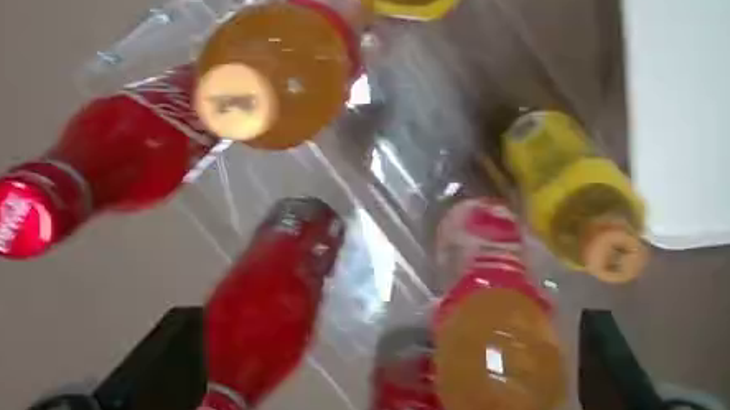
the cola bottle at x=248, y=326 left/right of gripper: left
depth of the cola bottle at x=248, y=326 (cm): 26
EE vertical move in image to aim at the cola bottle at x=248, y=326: down
